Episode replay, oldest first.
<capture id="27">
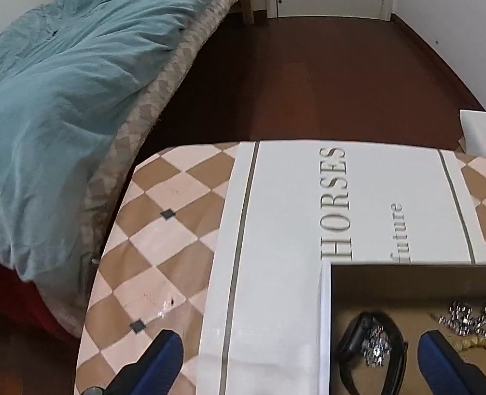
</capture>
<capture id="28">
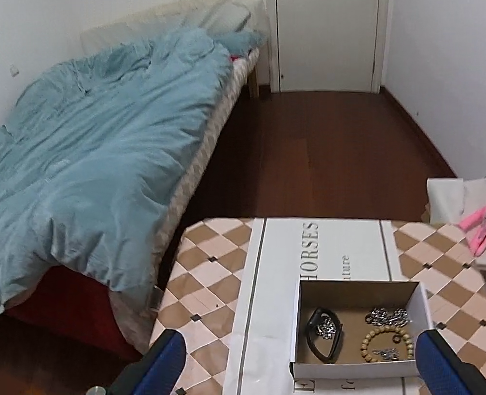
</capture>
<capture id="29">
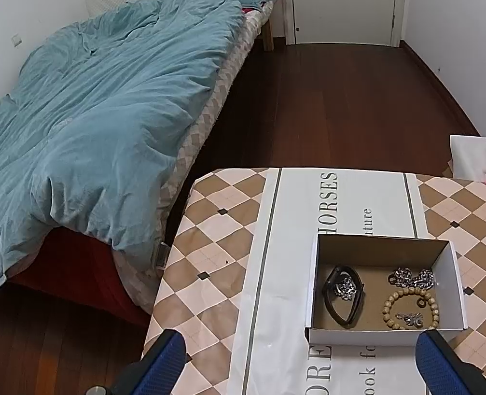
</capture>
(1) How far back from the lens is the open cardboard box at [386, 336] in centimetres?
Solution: 25.9 cm
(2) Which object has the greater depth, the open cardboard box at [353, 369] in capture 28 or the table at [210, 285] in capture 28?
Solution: the table
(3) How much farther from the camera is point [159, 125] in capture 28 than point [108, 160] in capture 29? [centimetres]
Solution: 28.6 cm
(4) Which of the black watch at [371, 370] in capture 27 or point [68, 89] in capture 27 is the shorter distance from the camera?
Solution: the black watch at [371, 370] in capture 27
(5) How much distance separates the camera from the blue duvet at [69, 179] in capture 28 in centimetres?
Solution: 50.0 cm
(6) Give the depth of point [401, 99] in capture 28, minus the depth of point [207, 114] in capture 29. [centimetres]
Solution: 109.4 cm
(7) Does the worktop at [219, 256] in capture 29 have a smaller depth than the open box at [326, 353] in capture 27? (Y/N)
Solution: N
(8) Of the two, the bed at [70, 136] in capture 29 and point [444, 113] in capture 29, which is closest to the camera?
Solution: the bed at [70, 136] in capture 29
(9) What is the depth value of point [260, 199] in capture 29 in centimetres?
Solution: 49.1 cm
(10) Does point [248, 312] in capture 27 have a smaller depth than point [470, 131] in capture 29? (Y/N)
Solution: Y
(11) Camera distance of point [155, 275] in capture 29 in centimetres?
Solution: 51.5 cm
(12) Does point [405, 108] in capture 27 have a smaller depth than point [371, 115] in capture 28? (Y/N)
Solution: Y
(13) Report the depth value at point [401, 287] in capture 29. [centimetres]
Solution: 33.8 cm
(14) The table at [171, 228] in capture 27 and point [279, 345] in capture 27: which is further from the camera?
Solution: the table at [171, 228] in capture 27
